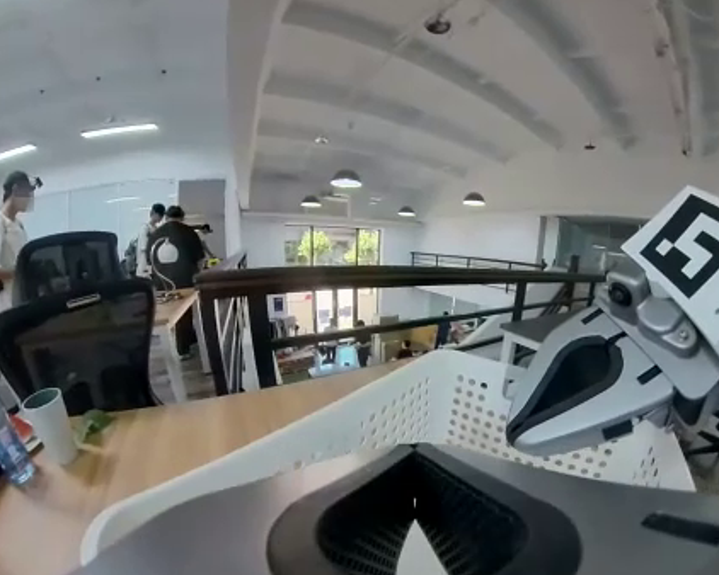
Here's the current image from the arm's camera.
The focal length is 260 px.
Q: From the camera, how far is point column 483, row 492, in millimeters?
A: 50
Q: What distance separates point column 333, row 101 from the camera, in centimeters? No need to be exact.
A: 360
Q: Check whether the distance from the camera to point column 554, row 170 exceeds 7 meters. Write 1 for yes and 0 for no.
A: 0
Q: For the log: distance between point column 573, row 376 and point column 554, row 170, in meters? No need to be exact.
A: 6.20
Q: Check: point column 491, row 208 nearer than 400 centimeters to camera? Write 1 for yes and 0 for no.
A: 0
